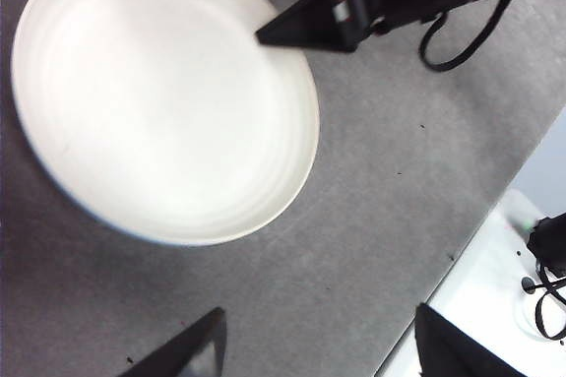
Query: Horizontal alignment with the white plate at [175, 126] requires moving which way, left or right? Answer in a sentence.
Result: I'm going with left.
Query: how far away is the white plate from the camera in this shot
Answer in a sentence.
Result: That's 32.8 centimetres.
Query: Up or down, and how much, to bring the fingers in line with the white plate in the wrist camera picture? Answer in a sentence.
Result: Shift 1.4 centimetres up to line up.
